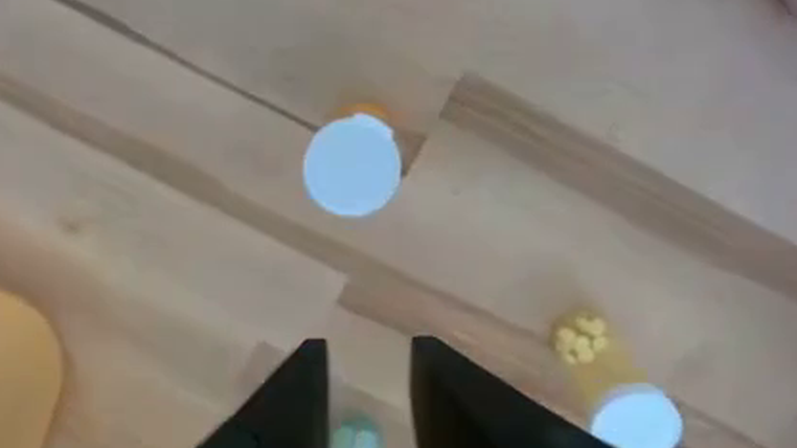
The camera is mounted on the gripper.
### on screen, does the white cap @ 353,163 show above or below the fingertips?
In the 2D image, the white cap @ 353,163 is above the fingertips.

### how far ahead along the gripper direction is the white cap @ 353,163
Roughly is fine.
Roughly 7 cm ahead of the tips.

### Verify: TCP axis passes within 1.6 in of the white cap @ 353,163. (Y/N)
Y

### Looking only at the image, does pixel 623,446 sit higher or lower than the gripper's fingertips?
Pixel 623,446 is lower in the image.

